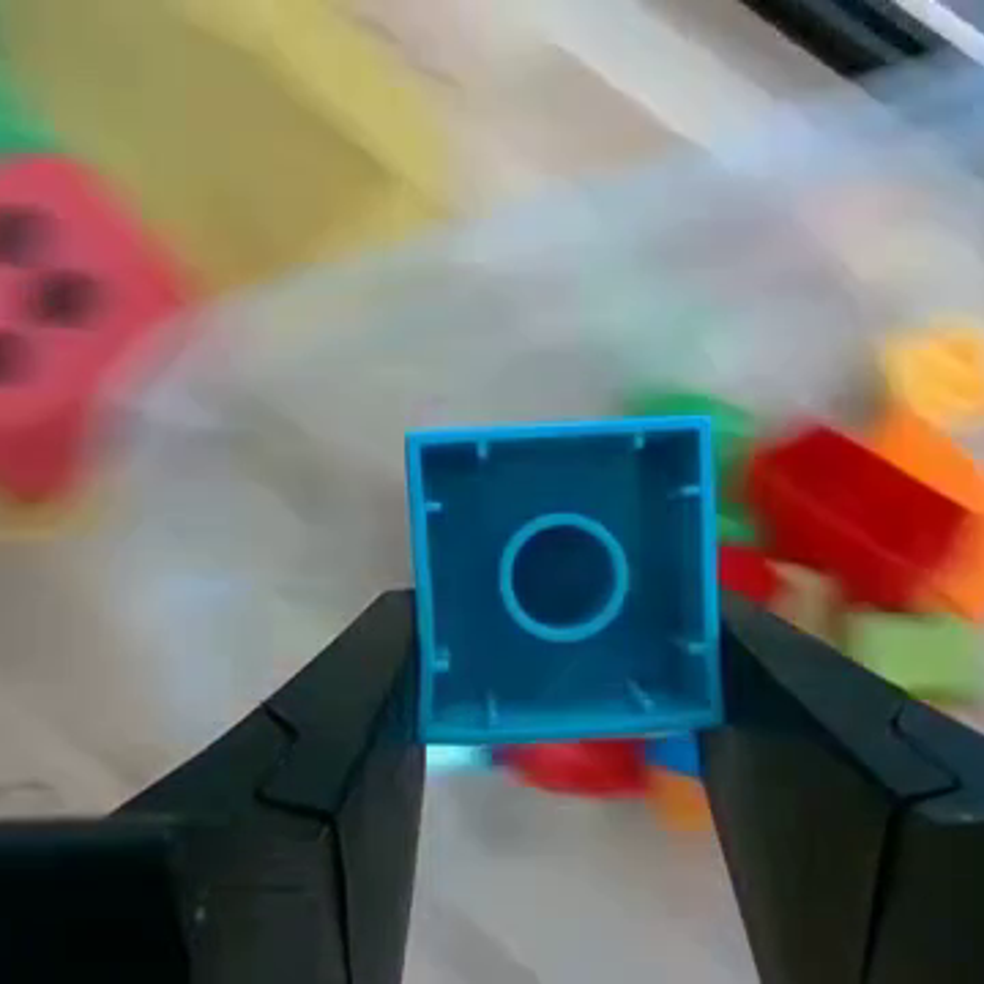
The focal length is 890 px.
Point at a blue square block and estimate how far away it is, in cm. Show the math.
Position in the image: (564, 578)
Edges: (417, 589), (715, 575)
Apparent size = √((715 - 417)² + (589 - 575)²) = 298 px
Physical size ≈ 3.1 cm
Depth = focal length · physical size / apparent size = 890 · 3.1 / 298 = 9.3 cm
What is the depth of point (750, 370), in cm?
31.3
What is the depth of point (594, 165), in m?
0.32
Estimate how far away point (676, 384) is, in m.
0.31
